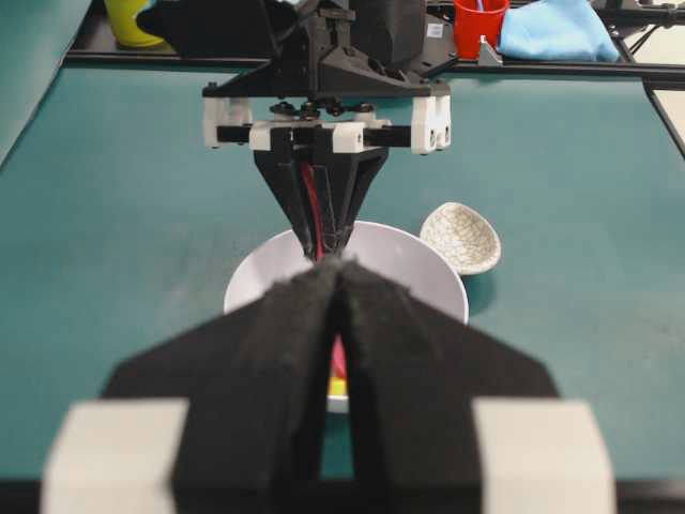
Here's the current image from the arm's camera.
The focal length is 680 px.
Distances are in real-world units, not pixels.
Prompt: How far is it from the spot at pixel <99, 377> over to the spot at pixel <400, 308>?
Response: approx. 40.9 cm

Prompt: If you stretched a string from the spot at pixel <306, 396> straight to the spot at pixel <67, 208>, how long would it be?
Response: approx. 55.2 cm

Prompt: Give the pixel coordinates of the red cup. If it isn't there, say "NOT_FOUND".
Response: <478, 24>

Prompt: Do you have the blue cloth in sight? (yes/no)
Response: yes

